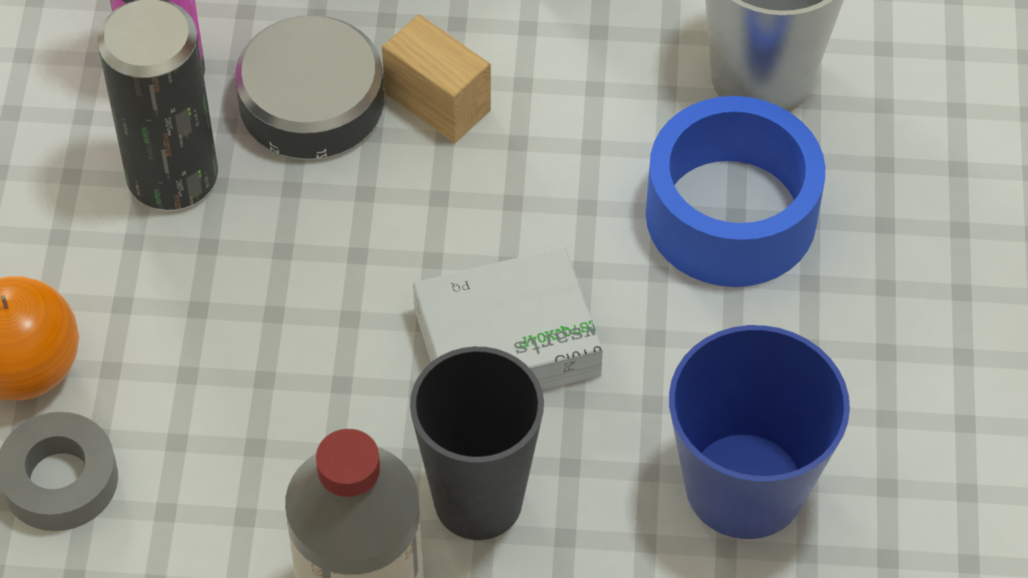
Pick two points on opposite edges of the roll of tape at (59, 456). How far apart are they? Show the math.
Actual size ≈ 6.5 cm
Edge pixels: (59, 411), (59, 530)
Size in pixels = 530 - 411 = 119 px
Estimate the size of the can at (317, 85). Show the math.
Actual size ≈ 8.4 cm
Edge pixels: (238, 97), (383, 77)
Size in pixels = √((383 - 238)² + (97 - 77)²) = 146 px
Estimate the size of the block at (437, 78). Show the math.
Actual size ≈ 7.3 cm
Edge pixels: (386, 42), (486, 113)
Size in pixels = √((486 - 386)² + (113 - 42)²) = 123 px
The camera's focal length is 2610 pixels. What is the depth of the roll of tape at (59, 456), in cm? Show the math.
Distance = focal length × actual size / size in pixels = 2610 × 6.5 / 119 = 142.6 cm
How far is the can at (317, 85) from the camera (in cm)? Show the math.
Distance = focal length × actual size / size in pixels = 2610 × 8.4 / 146 = 150.2 cm
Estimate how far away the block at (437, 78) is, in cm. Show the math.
Distance = focal length × actual size / size in pixels = 2610 × 7.3 / 123 = 154.9 cm
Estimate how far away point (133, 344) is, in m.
1.445
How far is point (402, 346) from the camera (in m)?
1.445
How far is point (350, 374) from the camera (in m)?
1.436
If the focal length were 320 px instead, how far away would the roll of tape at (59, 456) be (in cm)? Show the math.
Distance = focal length × actual size / size in pixels = 320 × 6.5 / 119 = 17.5 cm
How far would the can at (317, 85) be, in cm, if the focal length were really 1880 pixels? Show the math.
Distance = focal length × actual size / size in pixels = 1880 × 8.4 / 146 = 108.2 cm
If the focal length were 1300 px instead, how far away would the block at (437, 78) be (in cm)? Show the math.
Distance = focal length × actual size / size in pixels = 1300 × 7.3 / 123 = 77.2 cm
